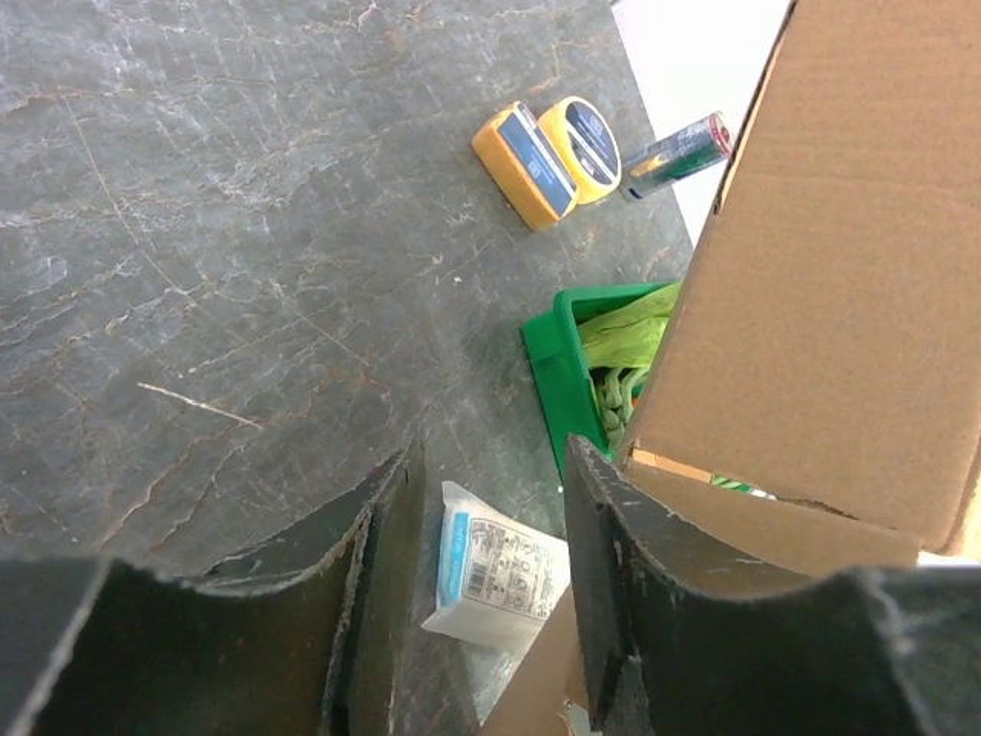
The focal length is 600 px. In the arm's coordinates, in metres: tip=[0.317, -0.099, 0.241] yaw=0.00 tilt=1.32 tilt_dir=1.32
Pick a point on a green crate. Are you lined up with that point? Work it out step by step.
Green crate: pixel (554, 344)
Going straight down, the gripper lands at: (187, 523)
Gap right in the picture ~ 0.257 m
Gap up in the picture ~ 0.161 m
Picture right, in the arm's axes = (cos(yaw), sin(yaw)) = (cos(0.00), sin(0.00)) = (1.000, 0.000)
Picture up, in the arm's axes = (-sin(yaw), cos(yaw)) = (0.000, 1.000)
Move = gap right * picture right + gap up * picture up = 0.257 * (1.000, 0.000) + 0.161 * (0.000, 1.000) = (0.257, 0.161) m
Target = tip + move = (0.317, -0.099) + (0.257, 0.161) = (0.574, 0.062) m
Length of the move = sqrt(0.257**2 + 0.161**2) = 0.303 m
Lined up (within 0.02 m)? 0.303 >= 0.02, so no
